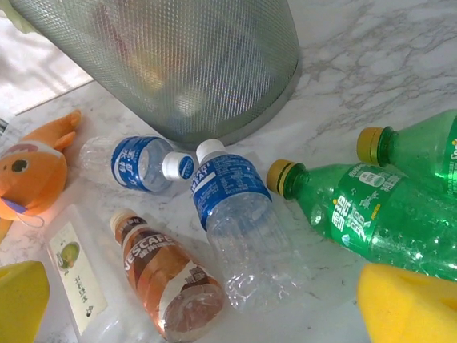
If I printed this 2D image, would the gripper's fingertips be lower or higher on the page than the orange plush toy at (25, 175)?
Lower.

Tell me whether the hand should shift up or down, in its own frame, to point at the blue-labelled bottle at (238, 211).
Down.

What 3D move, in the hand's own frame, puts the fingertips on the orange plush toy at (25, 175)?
0.240 m left, 0.124 m down, 0.301 m forward.

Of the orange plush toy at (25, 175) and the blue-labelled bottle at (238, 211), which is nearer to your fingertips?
The blue-labelled bottle.

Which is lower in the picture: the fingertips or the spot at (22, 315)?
The spot at (22, 315).

